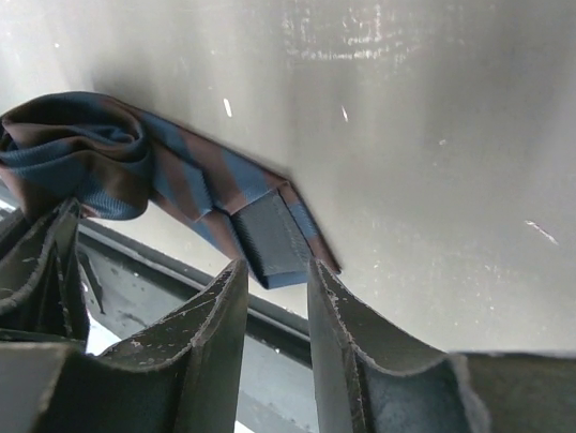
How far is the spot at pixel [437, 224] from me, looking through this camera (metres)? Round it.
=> 0.16 metres
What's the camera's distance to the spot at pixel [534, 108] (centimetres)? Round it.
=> 12 centimetres
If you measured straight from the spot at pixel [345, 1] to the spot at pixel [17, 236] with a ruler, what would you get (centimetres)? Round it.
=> 18 centimetres
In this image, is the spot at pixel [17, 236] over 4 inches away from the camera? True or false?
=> true
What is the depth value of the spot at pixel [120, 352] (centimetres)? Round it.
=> 7 centimetres
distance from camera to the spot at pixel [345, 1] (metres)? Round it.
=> 0.14 metres
